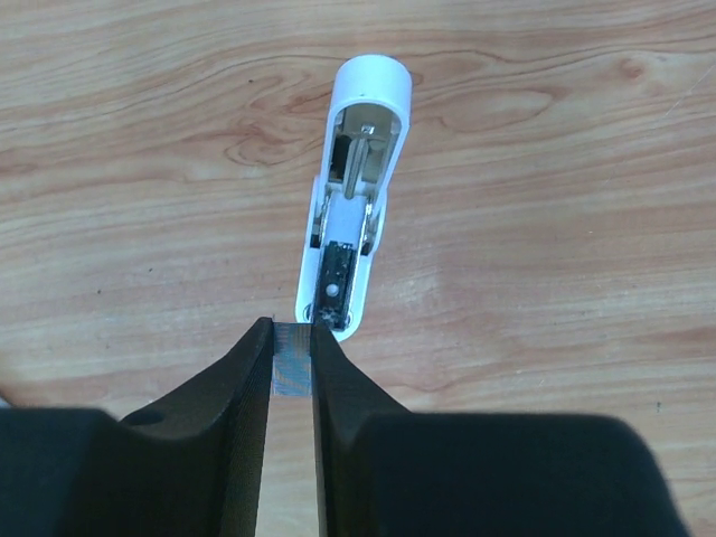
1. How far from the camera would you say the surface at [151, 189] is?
It's 19.0cm away.
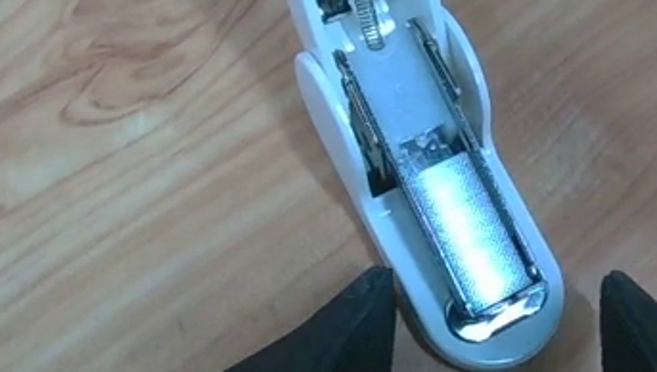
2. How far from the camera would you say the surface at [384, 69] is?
It's 14.4cm away.
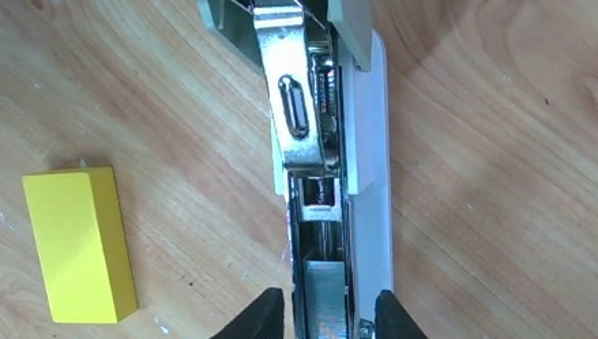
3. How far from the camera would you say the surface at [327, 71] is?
It's 13.1cm away.
